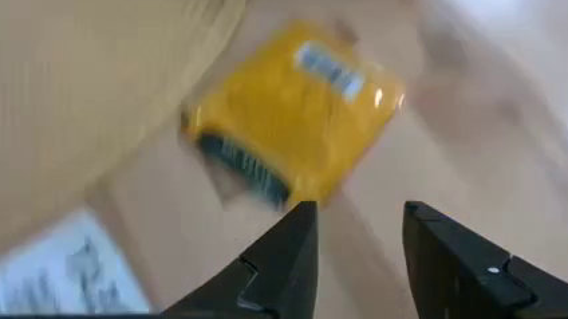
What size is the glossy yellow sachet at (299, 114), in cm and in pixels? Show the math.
Physical size ~ 6.1 cm
Endpoints: (238, 68), (358, 158)
Apparent size = sqrt((358 - 238)**2 + (158 - 68)**2) = 150 px
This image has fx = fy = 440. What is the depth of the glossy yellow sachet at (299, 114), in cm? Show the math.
Distance = focal length * physical size / apparent size = 440 * 6.1 / 150 = 17.9 cm
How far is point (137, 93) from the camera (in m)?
0.173
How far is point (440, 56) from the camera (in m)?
0.200
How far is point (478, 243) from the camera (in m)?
0.083
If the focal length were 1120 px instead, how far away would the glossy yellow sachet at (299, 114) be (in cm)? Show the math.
Distance = focal length * physical size / apparent size = 1120 * 6.1 / 150 = 45.5 cm
